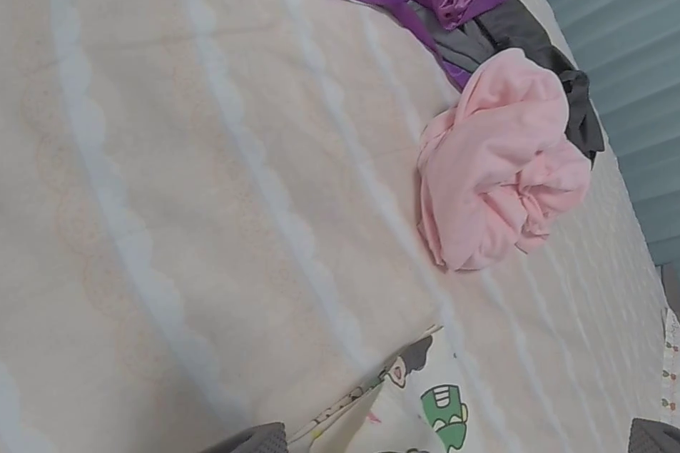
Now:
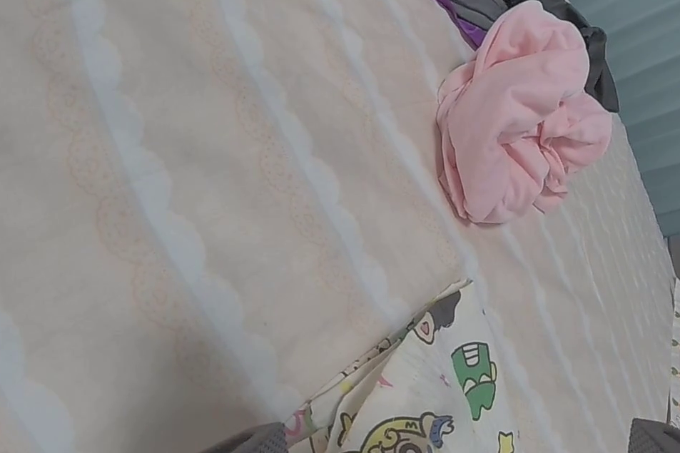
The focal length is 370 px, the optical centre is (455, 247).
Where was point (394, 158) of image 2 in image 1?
[372, 209]
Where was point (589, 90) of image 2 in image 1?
[571, 133]
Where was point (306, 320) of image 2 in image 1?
[280, 371]
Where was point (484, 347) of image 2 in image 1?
[454, 389]
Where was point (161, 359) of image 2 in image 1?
[143, 408]
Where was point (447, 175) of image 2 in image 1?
[425, 223]
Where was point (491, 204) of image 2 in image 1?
[468, 252]
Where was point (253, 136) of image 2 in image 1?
[232, 194]
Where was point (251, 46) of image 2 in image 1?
[232, 102]
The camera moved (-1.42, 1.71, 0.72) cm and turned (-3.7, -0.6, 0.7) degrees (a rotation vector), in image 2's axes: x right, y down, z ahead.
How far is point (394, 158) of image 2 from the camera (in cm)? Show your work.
Match in image 1: (372, 209)
Lens distortion: small
Corrected for the turn = (372, 209) rotated by (3.7, 0.6, -0.7) degrees = (375, 186)
Disparity in y = 186 - 158 = 28 px
Pixels from centre = 186 - 247 = -61 px
Depth = (focal length * move down - pixels from centre * move ahead) / disparity = (370 * 1.71 - (-61) * 0.72) / 28 = (632.7 - (-43.92)) / 28 = 676.62 / 28 = 24.2 cm
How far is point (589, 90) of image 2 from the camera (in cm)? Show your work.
Match in image 1: (571, 133)
Lens distortion: too large to triangulate
Depth by eye ~ 38.9 cm
